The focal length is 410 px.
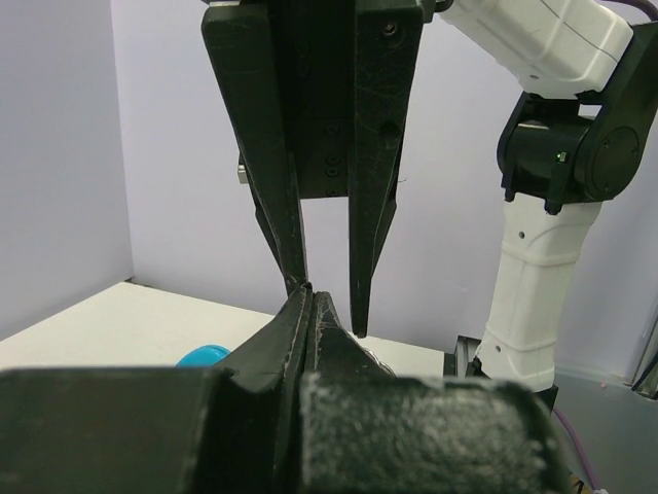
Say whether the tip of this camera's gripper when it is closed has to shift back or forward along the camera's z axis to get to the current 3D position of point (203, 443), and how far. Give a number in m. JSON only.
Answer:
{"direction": "back", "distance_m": 0.116}

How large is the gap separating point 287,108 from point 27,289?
0.76m

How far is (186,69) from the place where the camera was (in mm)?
762

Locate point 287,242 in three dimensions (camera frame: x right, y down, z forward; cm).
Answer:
(-1.5, -0.4, 15.8)

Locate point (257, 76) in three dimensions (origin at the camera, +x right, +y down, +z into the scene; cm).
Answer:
(-2.3, -5.9, 13.6)

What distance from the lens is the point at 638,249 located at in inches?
24.56

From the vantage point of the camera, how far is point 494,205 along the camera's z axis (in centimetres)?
67.1

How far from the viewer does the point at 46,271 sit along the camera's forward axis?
0.73 meters

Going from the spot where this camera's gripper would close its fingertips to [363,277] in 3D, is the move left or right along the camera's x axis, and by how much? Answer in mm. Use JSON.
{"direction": "right", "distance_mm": 19}

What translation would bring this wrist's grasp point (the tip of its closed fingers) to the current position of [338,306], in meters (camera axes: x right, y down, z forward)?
(0.029, 0.092, 0.662)

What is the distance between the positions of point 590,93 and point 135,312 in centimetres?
78.0

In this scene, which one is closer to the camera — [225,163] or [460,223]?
[460,223]

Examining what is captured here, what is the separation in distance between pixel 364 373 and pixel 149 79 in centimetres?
87.9

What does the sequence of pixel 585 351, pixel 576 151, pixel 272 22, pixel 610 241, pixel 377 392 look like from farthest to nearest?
pixel 585 351, pixel 610 241, pixel 576 151, pixel 272 22, pixel 377 392

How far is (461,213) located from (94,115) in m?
0.71

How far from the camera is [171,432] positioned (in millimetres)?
31

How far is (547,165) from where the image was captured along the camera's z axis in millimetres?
330

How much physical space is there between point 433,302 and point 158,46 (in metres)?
0.71

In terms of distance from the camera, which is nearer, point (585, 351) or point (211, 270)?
point (585, 351)

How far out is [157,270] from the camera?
92.8 centimetres

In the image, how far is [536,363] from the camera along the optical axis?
39.3 cm

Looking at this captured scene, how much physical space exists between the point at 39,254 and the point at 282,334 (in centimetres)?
79.3

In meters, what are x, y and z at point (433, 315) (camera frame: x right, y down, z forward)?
(0.200, 0.120, 0.761)

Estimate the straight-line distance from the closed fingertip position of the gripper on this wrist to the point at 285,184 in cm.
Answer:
4.4

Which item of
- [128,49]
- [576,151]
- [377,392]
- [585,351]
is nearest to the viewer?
[377,392]

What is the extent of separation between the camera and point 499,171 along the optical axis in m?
0.65

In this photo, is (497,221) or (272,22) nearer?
(272,22)
